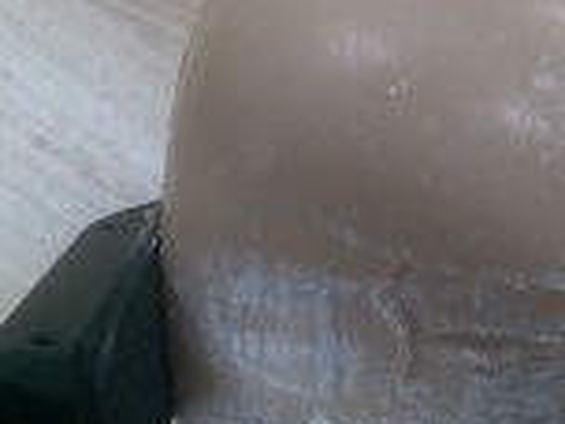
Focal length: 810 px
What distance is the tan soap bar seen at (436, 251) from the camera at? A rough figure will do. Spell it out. seven centimetres
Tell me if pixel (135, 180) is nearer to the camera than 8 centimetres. nope
